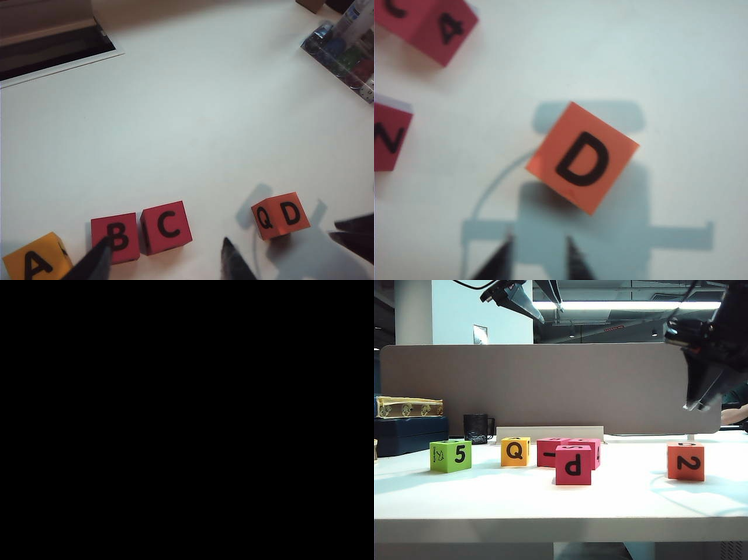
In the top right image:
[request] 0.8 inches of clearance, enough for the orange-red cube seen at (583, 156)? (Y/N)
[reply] N
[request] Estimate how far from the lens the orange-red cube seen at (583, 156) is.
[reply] It's 161 millimeters away.
